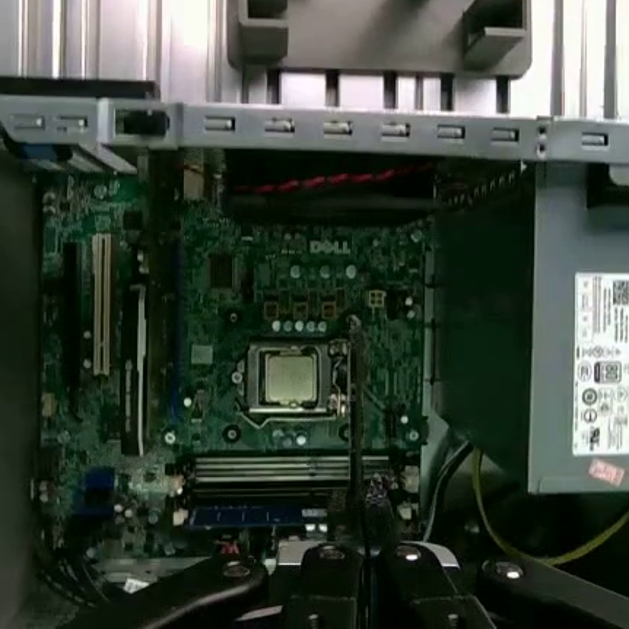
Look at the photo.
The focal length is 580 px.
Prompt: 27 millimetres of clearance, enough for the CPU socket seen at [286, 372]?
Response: No.

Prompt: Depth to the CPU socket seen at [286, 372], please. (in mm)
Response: The depth is 372 millimetres.

